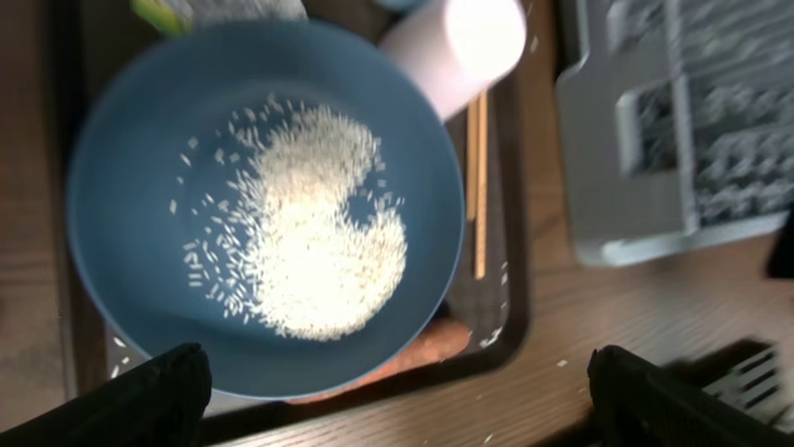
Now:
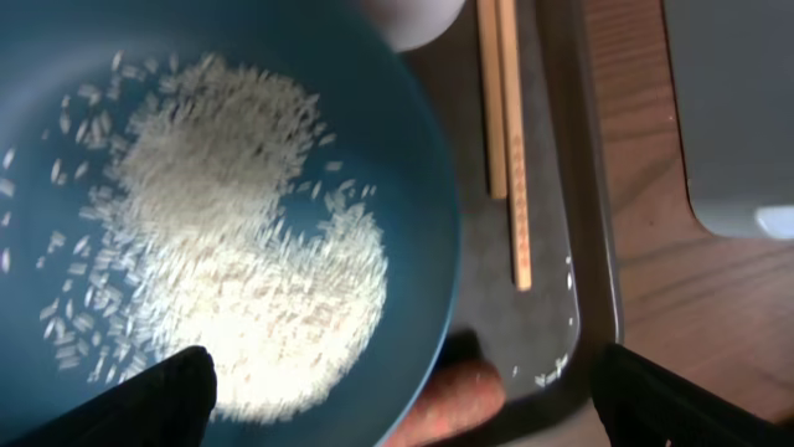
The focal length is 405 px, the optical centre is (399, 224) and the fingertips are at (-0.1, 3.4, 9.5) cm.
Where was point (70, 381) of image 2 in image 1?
[195, 294]
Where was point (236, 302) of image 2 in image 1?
[315, 257]
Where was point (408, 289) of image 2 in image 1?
[422, 260]
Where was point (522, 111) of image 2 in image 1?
[486, 171]
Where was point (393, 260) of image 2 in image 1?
[411, 244]
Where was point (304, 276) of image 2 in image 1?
[357, 247]
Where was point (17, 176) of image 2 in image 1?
[192, 155]
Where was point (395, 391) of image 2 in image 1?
[407, 326]
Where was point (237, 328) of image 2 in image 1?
[313, 273]
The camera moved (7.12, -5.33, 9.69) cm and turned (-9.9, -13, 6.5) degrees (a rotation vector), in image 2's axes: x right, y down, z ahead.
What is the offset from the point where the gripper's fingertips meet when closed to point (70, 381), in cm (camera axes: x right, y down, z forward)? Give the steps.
Match in image 1: (195, 294)
Lens distortion: small
Without the rotation = (195, 294) rotated by (9.9, 13, -6.5) degrees = (307, 236)
Shift in x = 307 - 70 = 237 px
Pixels from centre = 307 - 399 = -92 px
Depth = (focal length * move right - pixels from centre * move ahead) / shift = (405 * 7.12 - (-92) * 9.69) / 237 = (2883.6 - (-891.48)) / 237 = 3775.08 / 237 = 15.9 cm
Right of the camera ~ -13.2 cm
Down from the camera ~ 6.3 cm
Offset = (right, down, depth) - fingertips = (-13.2, 6.3, 15.9) - (-0.1, 3.4, 9.5) = (-13.1, 2.9, 6.4) cm
Is that point where the fingertips would close? no
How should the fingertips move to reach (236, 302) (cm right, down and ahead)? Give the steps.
Match in image 1: (315, 257)
Lens distortion: small
Without the rotation = (315, 257) rotated by (9.9, 13, -6.5) degrees = (408, 191)
Shift in x = 408 - 236 = 172 px
Pixels from centre = 408 - 399 = 9 px
Depth = (focal length * move right - pixels from centre * move ahead) / shift = (405 * 7.12 - 9 * 9.69) / 172 = (2883.6 - 87.21) / 172 = 2796.39 / 172 = 16.3 cm
Right of the camera = (x - centre x) * depth / focal length = (236 - 399) * 16.3 / 405 = -6.6 cm
Down from the camera = (y - centre y) * depth / focal length = (302 - 224) * 16.3 / 405 = 3.1 cm
Offset = (right, down, depth) - fingertips = (-6.6, 3.1, 16.3) - (-0.1, 3.4, 9.5) = (-6.5, -0.3, 6.8) cm
Is that point where the fingertips would close? no
